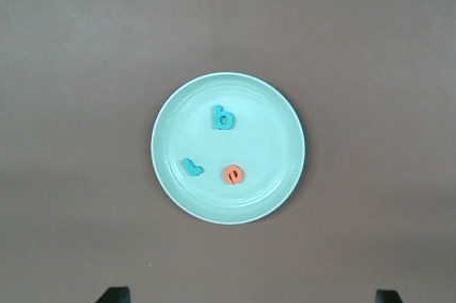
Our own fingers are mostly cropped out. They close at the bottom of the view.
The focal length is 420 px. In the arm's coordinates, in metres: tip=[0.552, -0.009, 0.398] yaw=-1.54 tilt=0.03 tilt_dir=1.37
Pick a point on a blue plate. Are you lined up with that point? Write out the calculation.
Blue plate: at (228, 145)
Going straight down, the gripper lands at: (282, 161)
Error right in the picture ≈ -0.070 m
Error up in the picture ≈ 0.020 m
Picture right, in the arm's axes = (cos(yaw), sin(yaw)) = (cos(-1.54), sin(-1.54)) = (0.031, -1.000)
Picture up, in the arm's axes = (-sin(yaw), cos(yaw)) = (1.000, 0.031)
Move = error right · picture right + error up · picture up = -0.070 · (0.031, -1.000) + 0.020 · (1.000, 0.031) = (0.018, 0.071) m
Target = tip + move = (0.552, -0.009) + (0.018, 0.071) = (0.570, 0.062) m
Length of the move = √(0.018² + 0.071²) = 0.073 m
Lined up (within 0.02 m)? 0.073 ≥ 0.02, so no
